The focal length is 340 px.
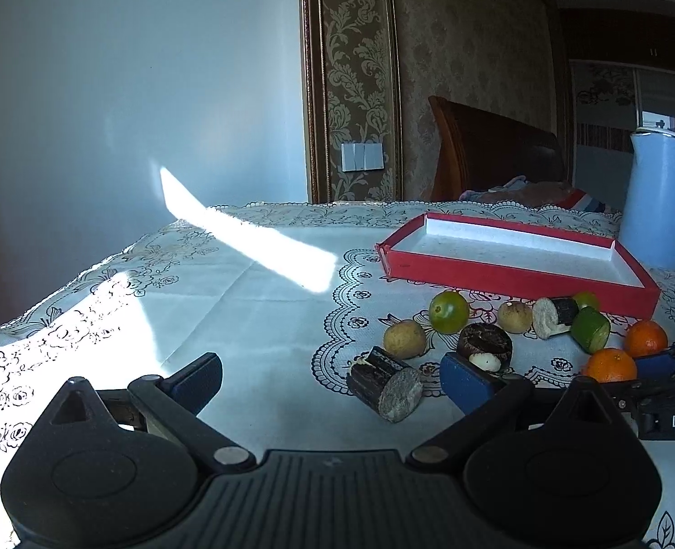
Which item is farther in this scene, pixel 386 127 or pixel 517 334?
pixel 386 127

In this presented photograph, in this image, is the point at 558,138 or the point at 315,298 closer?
the point at 315,298

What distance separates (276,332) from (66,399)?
0.202 meters

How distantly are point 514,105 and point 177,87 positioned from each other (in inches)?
75.68

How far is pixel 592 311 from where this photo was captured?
0.704 ft

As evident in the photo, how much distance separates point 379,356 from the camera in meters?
0.186

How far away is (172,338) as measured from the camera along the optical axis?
256mm

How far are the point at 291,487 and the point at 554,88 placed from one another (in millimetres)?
3185

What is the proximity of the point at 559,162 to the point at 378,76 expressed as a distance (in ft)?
6.698

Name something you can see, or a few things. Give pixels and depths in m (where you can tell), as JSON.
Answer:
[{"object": "lace tablecloth", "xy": [199, 290]}, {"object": "dark cut stub", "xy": [385, 389], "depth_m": 0.169}, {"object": "pale blue kettle", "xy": [658, 199]}]

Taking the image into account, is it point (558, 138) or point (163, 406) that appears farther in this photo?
point (558, 138)

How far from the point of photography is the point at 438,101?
1.217m

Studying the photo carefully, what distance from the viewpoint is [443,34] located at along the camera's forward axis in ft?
3.929

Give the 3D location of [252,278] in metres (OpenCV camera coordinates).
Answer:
(-0.094, 0.005, 0.367)

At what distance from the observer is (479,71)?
1.419 metres

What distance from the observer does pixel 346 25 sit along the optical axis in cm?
86.1

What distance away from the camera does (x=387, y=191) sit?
3.777ft

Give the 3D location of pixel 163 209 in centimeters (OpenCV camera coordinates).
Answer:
(-45.8, -17.0, 79.9)
